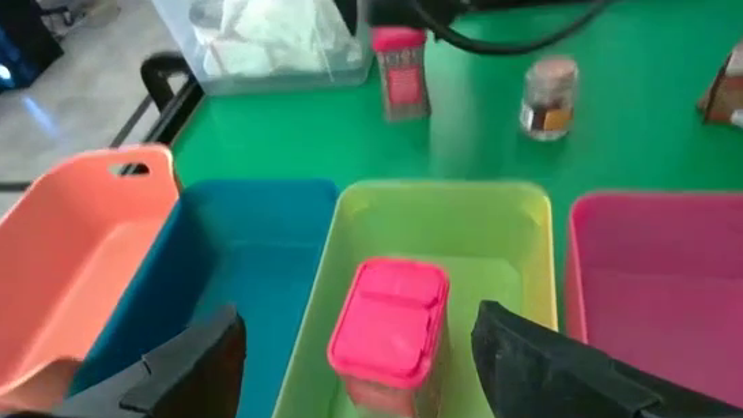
(1) Give me the side offset to the lime tray at (531, 225), measured from the fingertips. Give it in cm. Round it. Use signs: + is left.
Solution: -13
(2) what depth is the lime tray at (531, 225) at
Give it in cm. Round it.
Solution: 30
